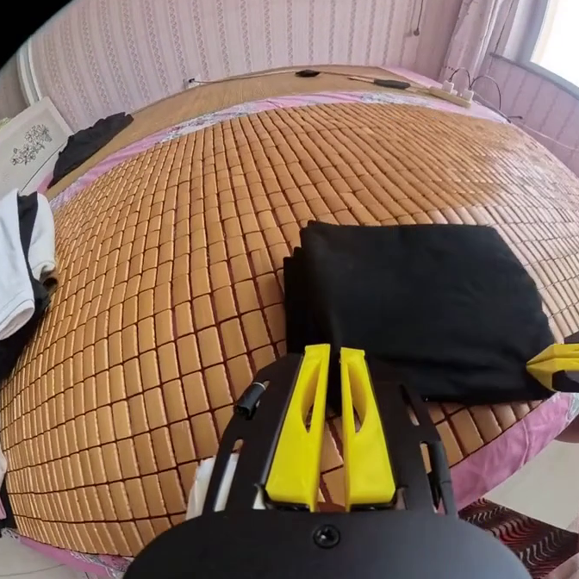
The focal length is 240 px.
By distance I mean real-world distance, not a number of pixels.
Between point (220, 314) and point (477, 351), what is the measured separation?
269 mm

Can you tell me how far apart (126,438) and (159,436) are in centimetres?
4.9

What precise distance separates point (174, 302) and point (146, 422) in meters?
0.137

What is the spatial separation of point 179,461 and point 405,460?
0.219 meters

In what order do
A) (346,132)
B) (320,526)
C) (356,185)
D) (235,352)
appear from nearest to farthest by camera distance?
1. (320,526)
2. (235,352)
3. (356,185)
4. (346,132)

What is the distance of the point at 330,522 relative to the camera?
0.037 meters

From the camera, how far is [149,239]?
0.361m

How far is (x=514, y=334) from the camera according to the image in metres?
0.183

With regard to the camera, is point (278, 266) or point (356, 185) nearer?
point (278, 266)

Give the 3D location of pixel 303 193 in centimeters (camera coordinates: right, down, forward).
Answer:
(1.8, -15.2, 37.6)

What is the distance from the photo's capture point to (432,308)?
222 mm

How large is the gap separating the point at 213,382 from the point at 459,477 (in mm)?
254

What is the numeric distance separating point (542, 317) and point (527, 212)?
27.6 cm

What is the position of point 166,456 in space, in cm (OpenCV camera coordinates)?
(-12.8, 14.9, 18.4)

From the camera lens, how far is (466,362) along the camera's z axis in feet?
0.585

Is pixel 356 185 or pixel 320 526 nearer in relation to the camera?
pixel 320 526

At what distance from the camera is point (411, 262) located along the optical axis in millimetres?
258

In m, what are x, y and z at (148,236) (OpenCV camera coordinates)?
(-0.228, -0.094, 0.367)

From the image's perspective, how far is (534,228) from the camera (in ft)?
0.979

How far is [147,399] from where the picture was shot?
8.63 inches

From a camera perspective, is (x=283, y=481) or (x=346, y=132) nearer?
(x=283, y=481)

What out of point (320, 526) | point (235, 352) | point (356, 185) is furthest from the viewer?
point (356, 185)

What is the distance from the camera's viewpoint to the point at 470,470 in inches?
5.38
